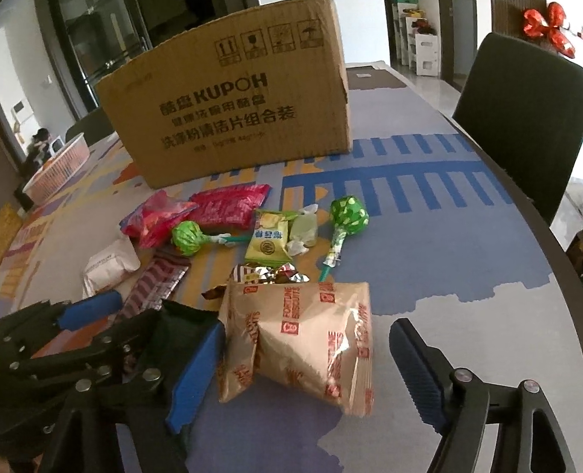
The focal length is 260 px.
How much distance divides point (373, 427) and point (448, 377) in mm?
53

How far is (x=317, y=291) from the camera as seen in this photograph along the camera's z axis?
11.5 centimetres

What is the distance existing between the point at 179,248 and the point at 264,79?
0.144 metres

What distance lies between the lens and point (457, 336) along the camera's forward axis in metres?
0.110

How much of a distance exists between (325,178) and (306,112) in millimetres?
60

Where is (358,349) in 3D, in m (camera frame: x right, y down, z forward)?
(0.029, 0.048, 0.103)

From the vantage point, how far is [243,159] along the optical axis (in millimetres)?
248

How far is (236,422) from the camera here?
10.6cm

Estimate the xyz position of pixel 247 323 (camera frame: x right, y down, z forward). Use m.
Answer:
(-0.019, 0.037, 0.107)

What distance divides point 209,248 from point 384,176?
0.493 feet

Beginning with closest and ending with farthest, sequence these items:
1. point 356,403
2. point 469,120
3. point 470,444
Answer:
point 470,444 < point 356,403 < point 469,120

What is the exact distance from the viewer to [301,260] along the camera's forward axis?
6.53 inches

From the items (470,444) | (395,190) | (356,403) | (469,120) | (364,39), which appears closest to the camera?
(470,444)

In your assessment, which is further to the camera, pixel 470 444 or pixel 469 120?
pixel 469 120

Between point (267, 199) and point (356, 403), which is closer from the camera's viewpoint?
point (356, 403)

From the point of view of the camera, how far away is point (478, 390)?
2.08 inches

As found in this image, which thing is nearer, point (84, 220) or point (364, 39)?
point (84, 220)

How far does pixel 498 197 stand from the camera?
163mm

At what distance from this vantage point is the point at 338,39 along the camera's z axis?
6.34 inches

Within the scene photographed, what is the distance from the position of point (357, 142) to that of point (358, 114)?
0.264ft

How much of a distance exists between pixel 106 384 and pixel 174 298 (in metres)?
0.095

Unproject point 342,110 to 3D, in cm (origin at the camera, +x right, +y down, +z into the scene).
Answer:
(4.2, -10.7, 20.1)

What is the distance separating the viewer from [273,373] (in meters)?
0.099
